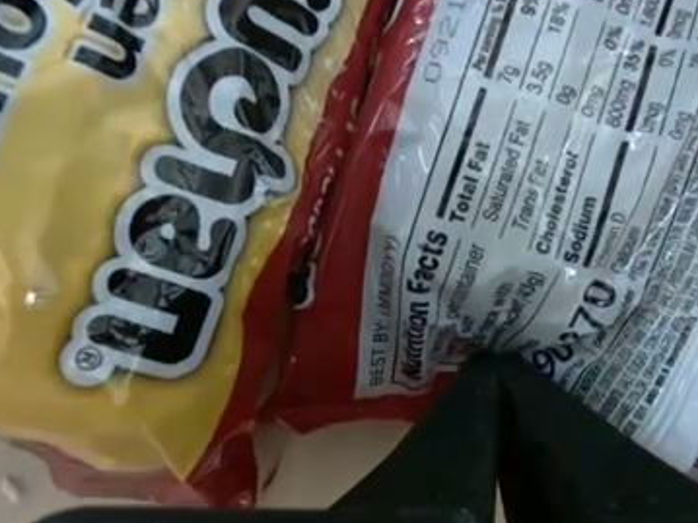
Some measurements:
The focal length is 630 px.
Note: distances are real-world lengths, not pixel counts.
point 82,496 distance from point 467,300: 6.3 cm
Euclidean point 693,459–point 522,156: 5.8 cm
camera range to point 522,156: 9.4 cm
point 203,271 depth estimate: 8.7 cm
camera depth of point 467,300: 9.8 cm
